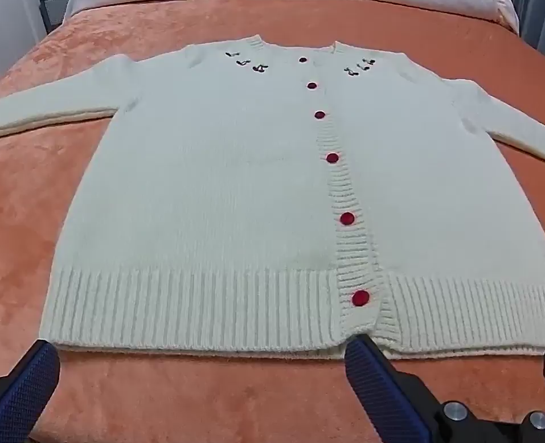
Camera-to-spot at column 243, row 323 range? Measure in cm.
approximately 22 centimeters
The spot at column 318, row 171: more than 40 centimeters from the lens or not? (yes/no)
no
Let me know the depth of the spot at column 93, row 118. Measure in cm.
approximately 40 centimeters
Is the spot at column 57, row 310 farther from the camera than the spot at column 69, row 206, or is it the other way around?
the spot at column 69, row 206
